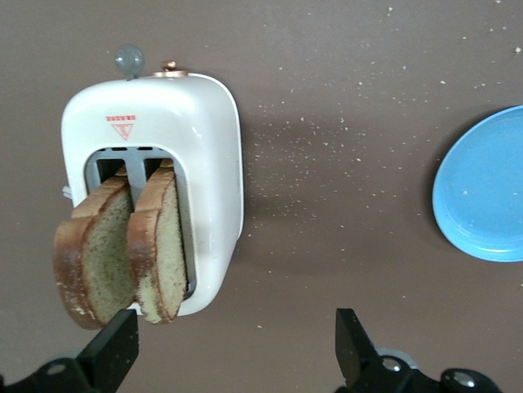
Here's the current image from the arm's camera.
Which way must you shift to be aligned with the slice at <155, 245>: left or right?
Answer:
Left, as far as I can tell.
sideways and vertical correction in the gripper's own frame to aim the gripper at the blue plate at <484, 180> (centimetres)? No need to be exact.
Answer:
The gripper should go 29 centimetres to the right and 5 centimetres up.
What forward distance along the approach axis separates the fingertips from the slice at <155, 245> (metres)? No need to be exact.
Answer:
The slice at <155, 245> is 0.06 metres ahead.
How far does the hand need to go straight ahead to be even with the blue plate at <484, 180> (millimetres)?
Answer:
It's 249 millimetres.
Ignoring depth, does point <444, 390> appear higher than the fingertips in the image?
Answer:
No.
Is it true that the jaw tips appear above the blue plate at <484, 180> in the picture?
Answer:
No.
